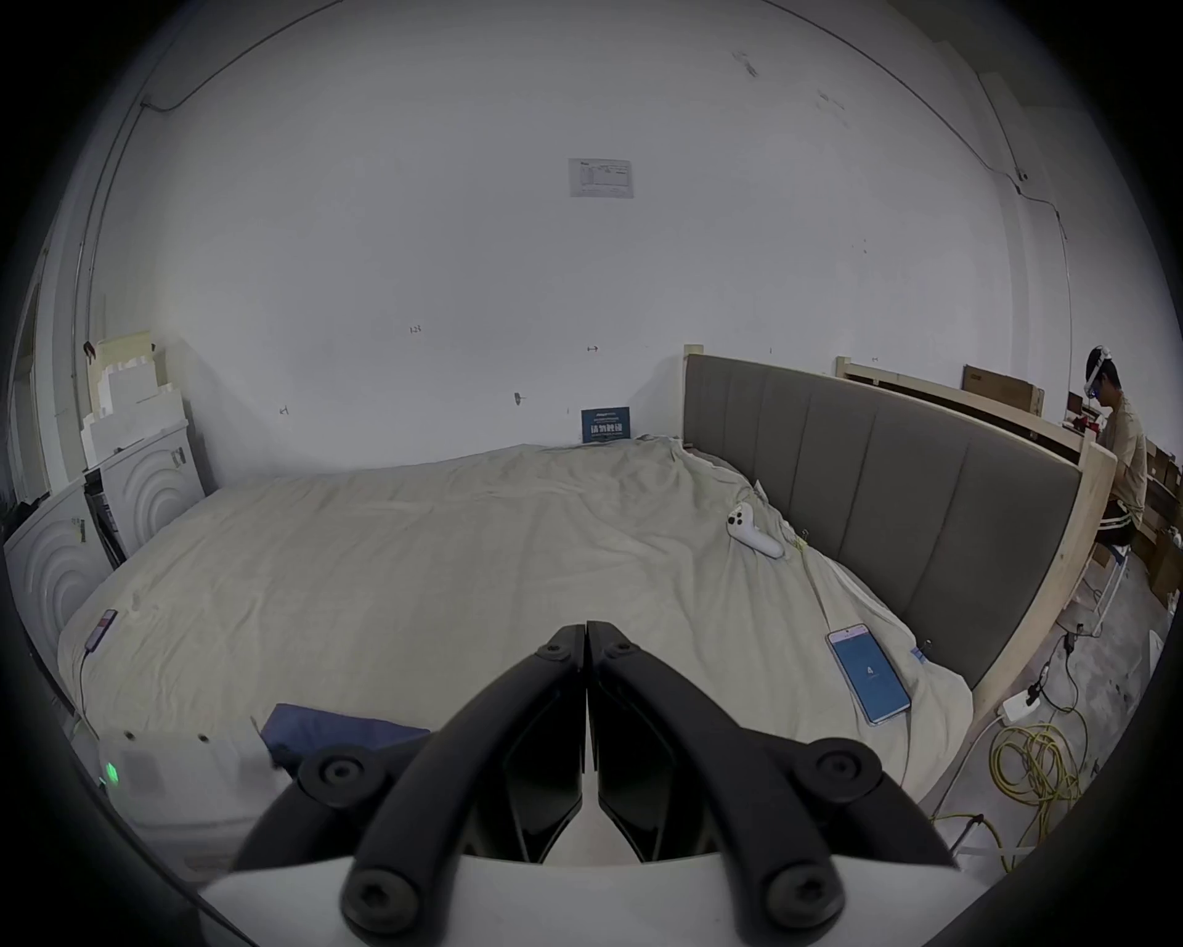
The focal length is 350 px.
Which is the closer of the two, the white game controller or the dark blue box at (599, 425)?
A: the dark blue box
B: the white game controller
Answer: B
